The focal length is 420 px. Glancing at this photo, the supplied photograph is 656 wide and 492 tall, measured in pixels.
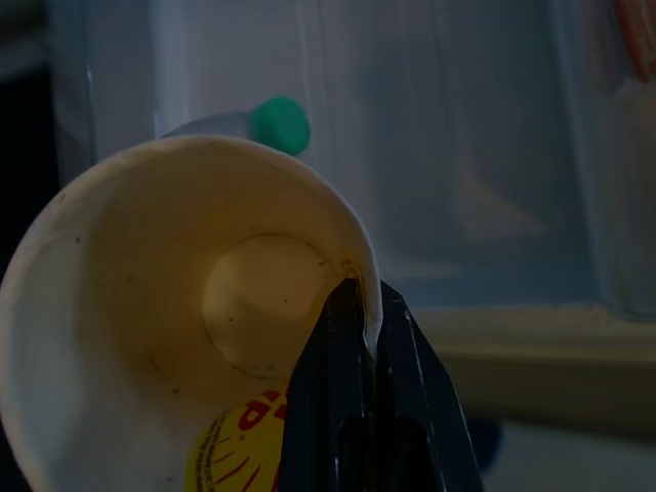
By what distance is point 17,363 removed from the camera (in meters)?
0.082

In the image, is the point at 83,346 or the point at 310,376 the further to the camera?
the point at 83,346

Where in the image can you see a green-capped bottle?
[279,123]

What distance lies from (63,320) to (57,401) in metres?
0.018

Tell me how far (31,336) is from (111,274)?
0.097ft

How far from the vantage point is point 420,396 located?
2.60 inches

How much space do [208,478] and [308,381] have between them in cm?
5.1

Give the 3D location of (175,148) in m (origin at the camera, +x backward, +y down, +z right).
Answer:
(-0.077, -0.018, -0.029)

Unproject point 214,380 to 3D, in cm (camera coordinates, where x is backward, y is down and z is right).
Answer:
(-14.3, 4.7, -4.1)

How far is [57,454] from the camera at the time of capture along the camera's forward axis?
0.086 meters

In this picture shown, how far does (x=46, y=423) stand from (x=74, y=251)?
0.119 feet

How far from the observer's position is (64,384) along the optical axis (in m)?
0.095

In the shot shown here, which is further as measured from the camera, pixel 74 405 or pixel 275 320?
pixel 275 320

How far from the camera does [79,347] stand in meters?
0.103

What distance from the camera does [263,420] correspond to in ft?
0.361

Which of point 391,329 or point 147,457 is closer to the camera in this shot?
point 391,329

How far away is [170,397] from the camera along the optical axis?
0.421ft

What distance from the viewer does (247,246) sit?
0.153 meters

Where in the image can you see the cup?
(155, 328)
